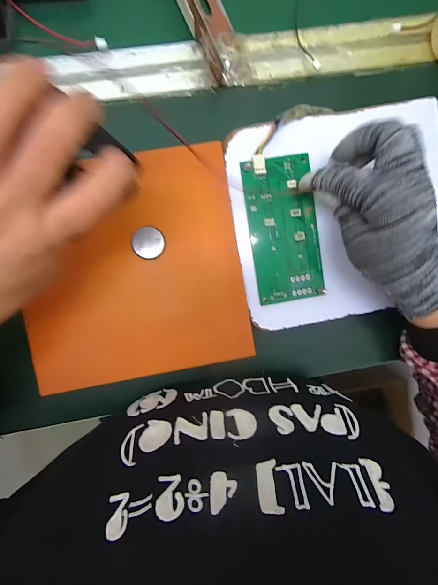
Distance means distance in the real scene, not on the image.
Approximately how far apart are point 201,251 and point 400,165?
0.167 metres

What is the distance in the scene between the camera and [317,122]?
276mm

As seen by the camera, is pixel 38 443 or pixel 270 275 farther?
pixel 38 443

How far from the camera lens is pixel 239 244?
0.281m

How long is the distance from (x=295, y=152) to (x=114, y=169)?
0.186 meters

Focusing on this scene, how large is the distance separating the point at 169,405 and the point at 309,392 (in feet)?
0.399

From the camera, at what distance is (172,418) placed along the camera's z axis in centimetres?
23.4

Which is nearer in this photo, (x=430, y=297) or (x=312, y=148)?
(x=430, y=297)

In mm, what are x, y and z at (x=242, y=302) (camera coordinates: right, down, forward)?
(23, 9, 282)

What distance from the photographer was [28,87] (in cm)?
12.8

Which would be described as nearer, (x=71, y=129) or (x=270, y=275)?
(x=71, y=129)

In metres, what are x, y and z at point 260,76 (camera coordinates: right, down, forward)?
(0.041, -0.209, 0.286)

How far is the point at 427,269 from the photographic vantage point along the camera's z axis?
22.0cm

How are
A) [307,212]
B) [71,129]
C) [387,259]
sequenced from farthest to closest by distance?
[307,212] → [387,259] → [71,129]

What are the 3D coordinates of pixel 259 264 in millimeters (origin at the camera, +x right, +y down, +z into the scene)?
(39, -27, 283)

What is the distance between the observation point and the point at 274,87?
0.289 m

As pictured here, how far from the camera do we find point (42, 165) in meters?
0.140

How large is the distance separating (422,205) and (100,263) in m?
0.250

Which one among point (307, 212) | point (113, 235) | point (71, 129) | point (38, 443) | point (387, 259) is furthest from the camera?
point (38, 443)

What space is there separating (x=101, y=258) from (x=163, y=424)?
147mm

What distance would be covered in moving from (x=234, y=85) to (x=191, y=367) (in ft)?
0.906

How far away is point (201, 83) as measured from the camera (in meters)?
0.282

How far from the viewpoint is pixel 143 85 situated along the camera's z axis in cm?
27.6
